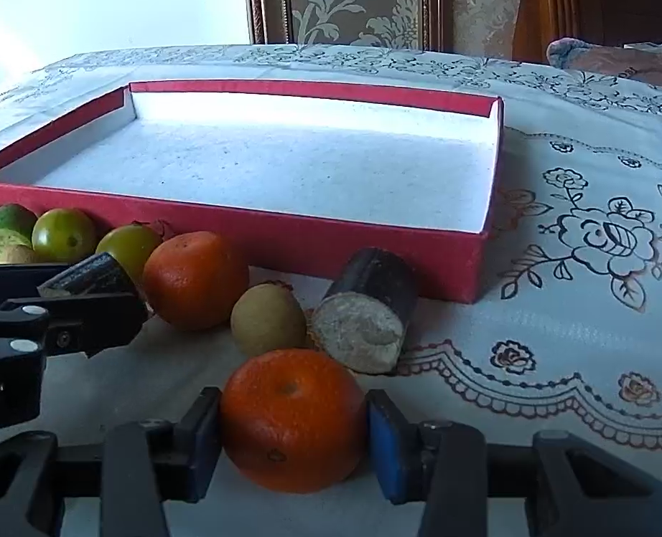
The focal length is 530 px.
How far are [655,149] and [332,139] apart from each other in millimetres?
263

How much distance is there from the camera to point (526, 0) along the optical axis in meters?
1.079

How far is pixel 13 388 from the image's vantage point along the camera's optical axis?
0.104m

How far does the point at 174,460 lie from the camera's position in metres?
0.092

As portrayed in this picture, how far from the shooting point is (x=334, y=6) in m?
0.969

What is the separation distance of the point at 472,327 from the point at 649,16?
140.2 cm

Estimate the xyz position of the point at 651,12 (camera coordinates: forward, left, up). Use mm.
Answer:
(1127, -873, 680)

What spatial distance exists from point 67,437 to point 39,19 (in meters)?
0.993

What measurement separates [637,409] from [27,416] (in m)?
0.194

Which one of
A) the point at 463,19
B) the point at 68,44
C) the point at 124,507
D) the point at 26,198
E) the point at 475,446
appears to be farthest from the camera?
the point at 463,19

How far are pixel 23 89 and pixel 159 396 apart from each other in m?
0.668

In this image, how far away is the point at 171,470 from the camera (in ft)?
0.300

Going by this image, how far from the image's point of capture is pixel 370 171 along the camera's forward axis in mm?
324

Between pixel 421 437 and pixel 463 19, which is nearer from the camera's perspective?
pixel 421 437

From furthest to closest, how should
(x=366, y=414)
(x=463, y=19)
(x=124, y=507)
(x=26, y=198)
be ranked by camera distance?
(x=463, y=19), (x=26, y=198), (x=366, y=414), (x=124, y=507)

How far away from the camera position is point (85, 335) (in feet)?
0.520

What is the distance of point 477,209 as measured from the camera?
0.285 meters

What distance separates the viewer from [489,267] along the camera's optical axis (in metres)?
0.243

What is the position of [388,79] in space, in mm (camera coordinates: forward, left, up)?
(510, -59, 189)

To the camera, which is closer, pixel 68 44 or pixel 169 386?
pixel 169 386

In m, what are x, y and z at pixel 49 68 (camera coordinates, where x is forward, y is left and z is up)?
(0.715, 0.436, 0.318)

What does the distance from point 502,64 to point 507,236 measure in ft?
1.346

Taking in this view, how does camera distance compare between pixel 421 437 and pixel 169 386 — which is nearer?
pixel 421 437
